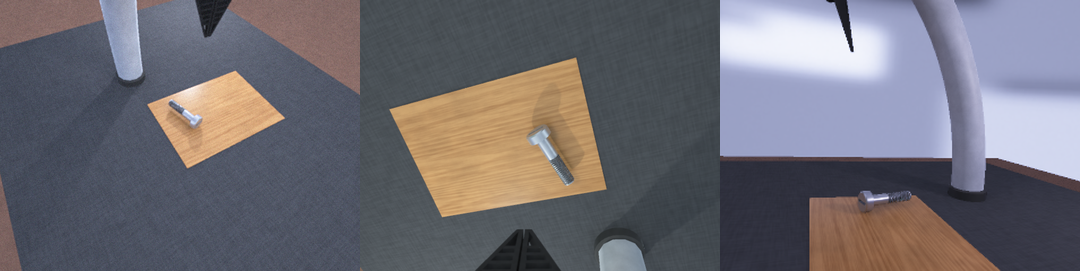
1. Please report the distance between the lens and the spot at pixel (394, 151). (in cm) Answer in JSON.
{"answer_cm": 50.4}
2. Which has more distance from the camera: the spot at pixel (491, 178) or the bolt at pixel (550, 152)? Answer in JSON.
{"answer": "spot at pixel (491, 178)"}
3. I'd like the distance from the camera to the spot at pixel (388, 99). (in cm) Answer in JSON.
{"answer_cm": 46.5}
4. Need depth of the spot at pixel (500, 187) from the camera. (in cm) Answer in JSON.
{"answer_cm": 50.3}
5. Let me know the depth of the spot at pixel (407, 118). (in cm) Answer in JSON.
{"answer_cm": 47.2}
6. Tell me how far into the scene the spot at pixel (611, 111) sits, measured from the camera. (in cm) Answer in JSON.
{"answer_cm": 42.6}
